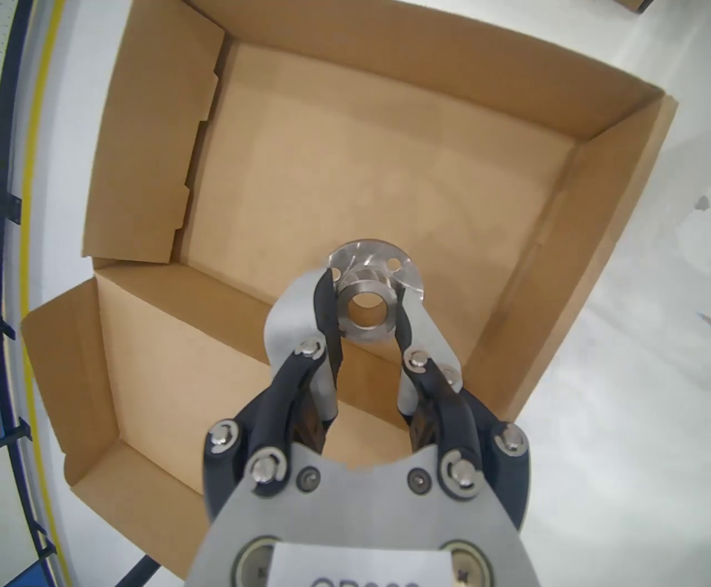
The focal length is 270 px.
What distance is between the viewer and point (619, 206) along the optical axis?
0.373 ft

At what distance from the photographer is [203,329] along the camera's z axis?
0.607 ft

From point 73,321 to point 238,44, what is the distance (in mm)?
258

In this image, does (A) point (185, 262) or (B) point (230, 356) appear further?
(A) point (185, 262)

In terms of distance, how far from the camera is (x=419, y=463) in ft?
0.206

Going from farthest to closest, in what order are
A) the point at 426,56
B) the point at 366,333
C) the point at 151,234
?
the point at 151,234, the point at 426,56, the point at 366,333

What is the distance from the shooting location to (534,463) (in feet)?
0.685

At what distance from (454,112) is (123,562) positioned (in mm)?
1084

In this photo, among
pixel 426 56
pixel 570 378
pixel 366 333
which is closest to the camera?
pixel 366 333

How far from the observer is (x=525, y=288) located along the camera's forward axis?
0.583ft

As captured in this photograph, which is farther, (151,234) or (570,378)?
(151,234)

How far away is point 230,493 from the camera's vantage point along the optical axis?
0.061 metres

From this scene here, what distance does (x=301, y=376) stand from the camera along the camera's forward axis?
0.085 m

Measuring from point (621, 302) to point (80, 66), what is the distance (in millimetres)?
736

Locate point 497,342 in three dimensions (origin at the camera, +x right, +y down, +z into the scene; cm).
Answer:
(10.4, 3.4, 18.6)

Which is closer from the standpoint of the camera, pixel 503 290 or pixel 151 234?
pixel 503 290

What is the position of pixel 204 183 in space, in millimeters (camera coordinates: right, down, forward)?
(-131, -99, 230)

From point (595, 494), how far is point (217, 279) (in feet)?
1.240

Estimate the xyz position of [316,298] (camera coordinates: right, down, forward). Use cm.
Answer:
(-1.5, 0.1, 11.2)

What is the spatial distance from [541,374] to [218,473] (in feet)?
0.500

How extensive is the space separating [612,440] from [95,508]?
1.480 feet

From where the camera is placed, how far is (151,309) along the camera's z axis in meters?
0.191

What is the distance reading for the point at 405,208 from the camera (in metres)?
0.197
